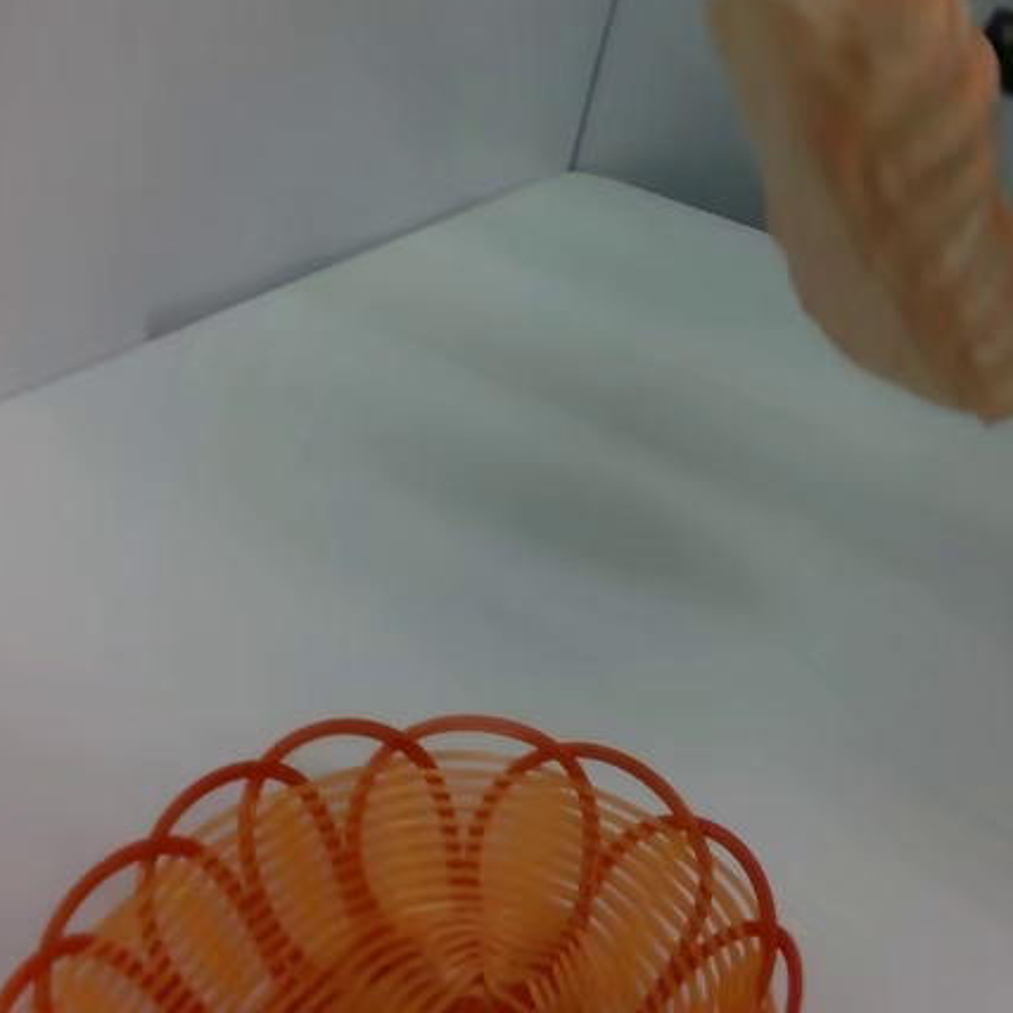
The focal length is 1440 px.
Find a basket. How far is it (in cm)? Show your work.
Position in the image: (454, 871)
Opposite edges: (98, 864), (757, 864)
Size in the image = 757 - 98 = 659 px
Physical size ≈ 13.7 cm
Depth = focal length · physical size / size in the image = 1440 · 13.7 / 659 = 29.9 cm
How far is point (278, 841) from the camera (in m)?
0.311
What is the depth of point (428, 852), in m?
0.329
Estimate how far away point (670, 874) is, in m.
0.326
